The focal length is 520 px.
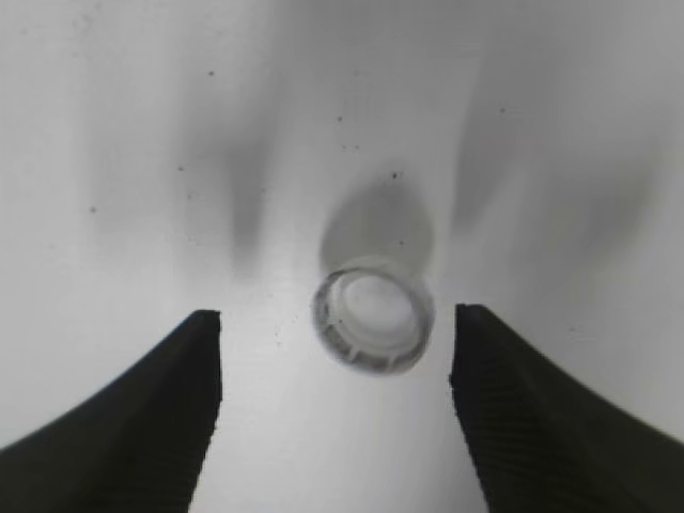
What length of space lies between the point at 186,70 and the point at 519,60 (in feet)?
0.246

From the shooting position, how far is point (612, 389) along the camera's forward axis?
0.505 feet

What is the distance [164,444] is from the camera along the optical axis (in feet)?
0.280

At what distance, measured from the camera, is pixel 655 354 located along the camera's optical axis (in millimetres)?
149

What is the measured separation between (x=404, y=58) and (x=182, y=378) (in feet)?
0.267

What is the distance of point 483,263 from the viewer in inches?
5.43

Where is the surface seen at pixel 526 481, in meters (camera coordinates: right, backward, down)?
(0.028, -0.081, 0.038)

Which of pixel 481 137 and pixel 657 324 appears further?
pixel 657 324

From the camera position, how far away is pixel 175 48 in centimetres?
11.7

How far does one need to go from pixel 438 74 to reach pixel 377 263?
0.049 meters

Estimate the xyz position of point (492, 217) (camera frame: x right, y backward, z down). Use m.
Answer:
(0.037, -0.133, -0.005)

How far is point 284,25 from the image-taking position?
4.53 inches

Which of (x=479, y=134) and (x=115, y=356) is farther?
(x=115, y=356)

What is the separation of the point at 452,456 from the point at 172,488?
0.330 feet

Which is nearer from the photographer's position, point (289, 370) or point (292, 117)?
point (292, 117)

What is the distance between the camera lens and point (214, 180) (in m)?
0.129

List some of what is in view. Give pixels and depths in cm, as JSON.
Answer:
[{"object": "cap", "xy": [373, 316], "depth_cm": 14.3}]

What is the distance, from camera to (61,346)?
14.9cm
